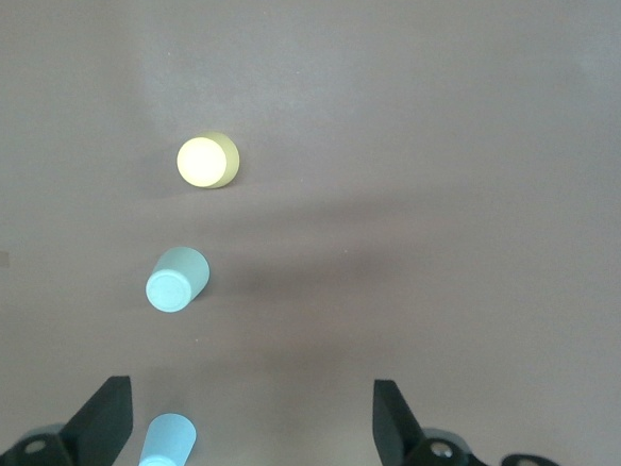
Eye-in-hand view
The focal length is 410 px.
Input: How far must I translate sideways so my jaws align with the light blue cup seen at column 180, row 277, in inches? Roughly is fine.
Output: left: 4
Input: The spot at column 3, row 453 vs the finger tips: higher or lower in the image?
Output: lower
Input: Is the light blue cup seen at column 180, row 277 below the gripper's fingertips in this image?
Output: no
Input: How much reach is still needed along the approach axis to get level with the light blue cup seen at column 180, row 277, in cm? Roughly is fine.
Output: 34
